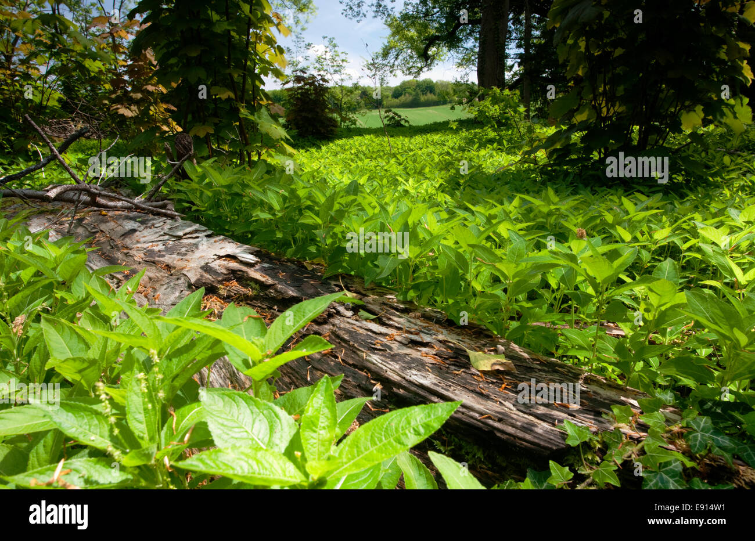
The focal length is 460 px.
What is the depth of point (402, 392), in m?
0.80
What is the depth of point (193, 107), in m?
2.02
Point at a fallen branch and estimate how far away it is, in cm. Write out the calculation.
Position in the image: (53, 150)
Endpoints: (25, 115), (80, 183)
Apparent size = sqrt((80 - 25)**2 + (183 - 115)**2) = 87 px
True size ~ 27.9 cm
Distance from the camera = focal length * true size / apparent size = 460 * 27.9 / 87 = 147.5 cm
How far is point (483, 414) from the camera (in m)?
0.75
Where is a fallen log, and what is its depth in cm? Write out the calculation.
Position in the image: (359, 342)
Endpoints: (6, 211), (640, 437)
Apparent size = sqrt((640 - 6)**2 + (437 - 211)**2) = 673 px
True size ~ 130.7 cm
Distance from the camera = focal length * true size / apparent size = 460 * 130.7 / 673 = 89.3 cm
